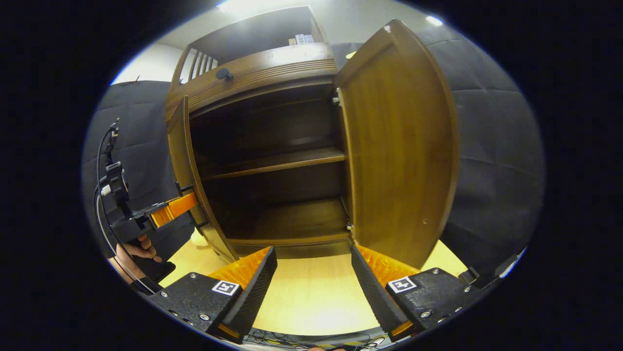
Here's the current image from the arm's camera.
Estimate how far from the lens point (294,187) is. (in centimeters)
roughly 72.9 centimeters
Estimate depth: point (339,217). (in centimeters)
roughly 55.6 centimeters
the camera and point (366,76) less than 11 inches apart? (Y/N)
Y
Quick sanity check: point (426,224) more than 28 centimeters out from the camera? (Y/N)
N
